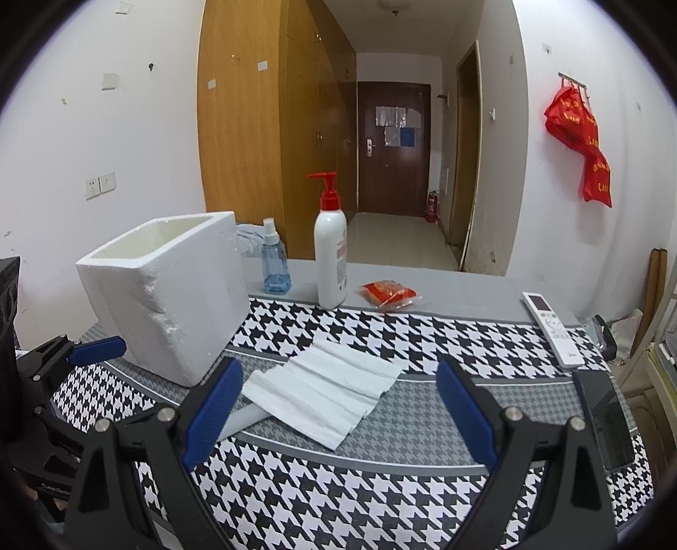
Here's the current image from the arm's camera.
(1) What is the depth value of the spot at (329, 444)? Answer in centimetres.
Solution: 19.3
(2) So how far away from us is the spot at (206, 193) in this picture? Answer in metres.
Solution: 1.411
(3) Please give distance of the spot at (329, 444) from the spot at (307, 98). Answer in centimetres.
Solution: 183.8
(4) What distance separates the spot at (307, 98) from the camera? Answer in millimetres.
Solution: 1378
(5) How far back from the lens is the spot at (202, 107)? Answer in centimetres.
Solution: 111.0
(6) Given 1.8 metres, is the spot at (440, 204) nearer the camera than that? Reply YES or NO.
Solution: NO
